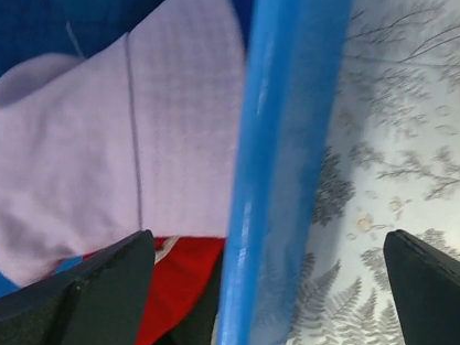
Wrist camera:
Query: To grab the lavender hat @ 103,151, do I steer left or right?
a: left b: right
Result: a: left
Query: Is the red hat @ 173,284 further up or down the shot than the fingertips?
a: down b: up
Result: a: down
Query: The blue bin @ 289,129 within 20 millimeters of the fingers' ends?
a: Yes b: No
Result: b: No
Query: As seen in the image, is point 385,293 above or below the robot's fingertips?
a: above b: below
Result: b: below
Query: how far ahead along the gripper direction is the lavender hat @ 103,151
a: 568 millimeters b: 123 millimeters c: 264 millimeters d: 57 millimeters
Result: d: 57 millimeters
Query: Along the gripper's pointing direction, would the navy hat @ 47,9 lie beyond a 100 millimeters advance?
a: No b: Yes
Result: b: Yes
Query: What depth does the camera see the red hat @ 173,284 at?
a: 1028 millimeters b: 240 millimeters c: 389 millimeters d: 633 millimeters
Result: b: 240 millimeters
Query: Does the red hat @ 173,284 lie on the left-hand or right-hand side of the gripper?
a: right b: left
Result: b: left
